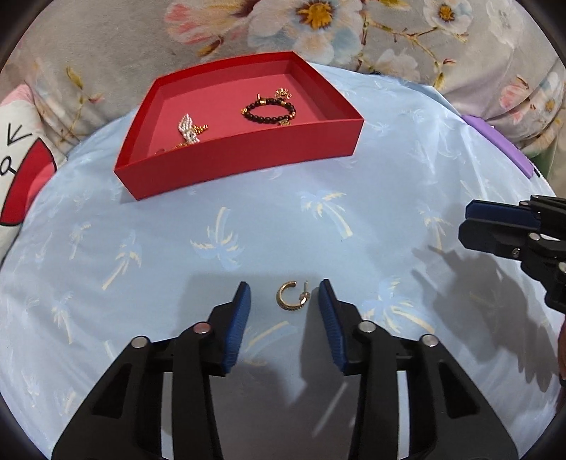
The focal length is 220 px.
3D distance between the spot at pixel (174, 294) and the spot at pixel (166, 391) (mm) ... 65
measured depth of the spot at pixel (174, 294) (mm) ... 126
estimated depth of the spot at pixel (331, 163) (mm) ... 209
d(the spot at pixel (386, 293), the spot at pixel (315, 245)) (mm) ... 59
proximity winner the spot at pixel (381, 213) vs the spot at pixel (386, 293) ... spot at pixel (386, 293)
